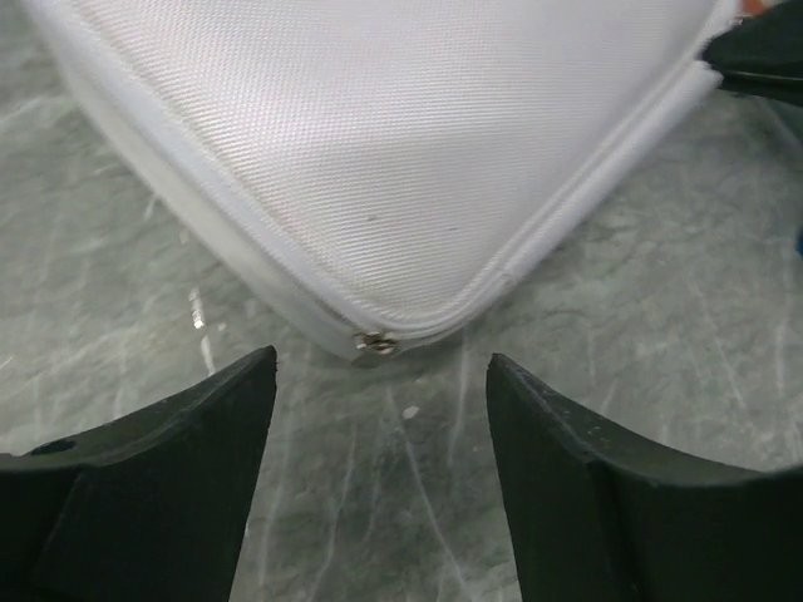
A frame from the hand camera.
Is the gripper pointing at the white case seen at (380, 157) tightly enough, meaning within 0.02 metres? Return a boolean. false
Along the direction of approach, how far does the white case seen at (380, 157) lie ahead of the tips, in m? 0.053
